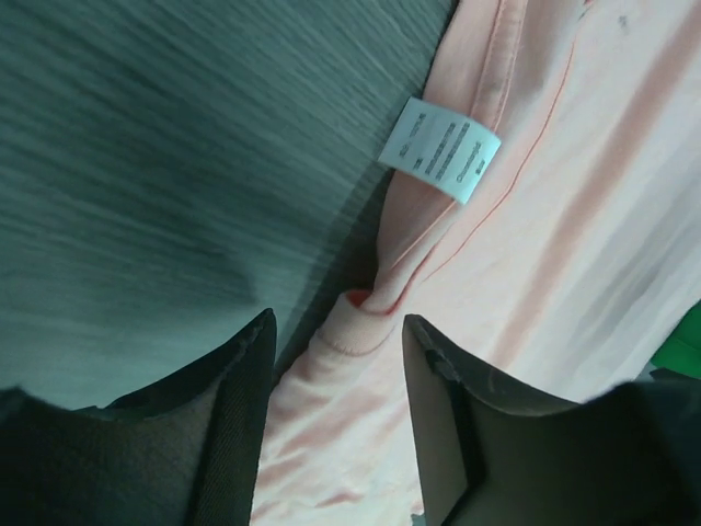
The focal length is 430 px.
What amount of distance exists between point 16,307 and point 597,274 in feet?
1.155

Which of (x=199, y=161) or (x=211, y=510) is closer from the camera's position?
(x=211, y=510)

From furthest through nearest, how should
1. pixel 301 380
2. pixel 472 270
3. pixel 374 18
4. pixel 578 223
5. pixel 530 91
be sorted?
pixel 578 223 → pixel 472 270 → pixel 301 380 → pixel 530 91 → pixel 374 18

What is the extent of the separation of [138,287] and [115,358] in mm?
26

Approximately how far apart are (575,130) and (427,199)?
0.117 m

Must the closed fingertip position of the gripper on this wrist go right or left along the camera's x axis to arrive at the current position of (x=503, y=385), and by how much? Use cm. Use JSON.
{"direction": "right", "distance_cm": 3.2}

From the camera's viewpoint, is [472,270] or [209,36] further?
[472,270]

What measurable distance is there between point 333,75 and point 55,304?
0.102 meters

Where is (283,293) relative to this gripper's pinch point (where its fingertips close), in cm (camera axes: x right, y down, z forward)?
(-2.2, -0.8, 1.0)

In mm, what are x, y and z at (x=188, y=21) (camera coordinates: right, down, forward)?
(-39, -58, 101)

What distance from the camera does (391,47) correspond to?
135 millimetres

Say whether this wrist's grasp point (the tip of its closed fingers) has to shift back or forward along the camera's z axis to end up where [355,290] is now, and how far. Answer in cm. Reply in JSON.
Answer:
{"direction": "forward", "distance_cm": 1.9}

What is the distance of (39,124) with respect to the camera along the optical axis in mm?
95

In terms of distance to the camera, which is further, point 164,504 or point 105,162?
point 105,162

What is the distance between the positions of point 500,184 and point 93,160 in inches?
6.33

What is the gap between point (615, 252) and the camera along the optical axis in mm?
326

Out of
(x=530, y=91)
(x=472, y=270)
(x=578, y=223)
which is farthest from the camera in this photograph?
(x=578, y=223)

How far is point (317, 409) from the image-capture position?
0.181 m

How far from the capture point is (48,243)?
10.8cm

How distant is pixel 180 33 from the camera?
3.99 inches

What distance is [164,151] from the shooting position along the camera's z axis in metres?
0.112

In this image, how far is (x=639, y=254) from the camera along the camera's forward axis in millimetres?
362

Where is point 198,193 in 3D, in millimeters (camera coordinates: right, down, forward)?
(-44, -21, 123)

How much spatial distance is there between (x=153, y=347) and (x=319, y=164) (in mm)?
81

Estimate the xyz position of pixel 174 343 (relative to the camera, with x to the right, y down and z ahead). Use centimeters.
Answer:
(-5.9, 2.6, 14.4)

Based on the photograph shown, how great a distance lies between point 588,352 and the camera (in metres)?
0.418

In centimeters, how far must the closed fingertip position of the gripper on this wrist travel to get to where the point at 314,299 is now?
2.4
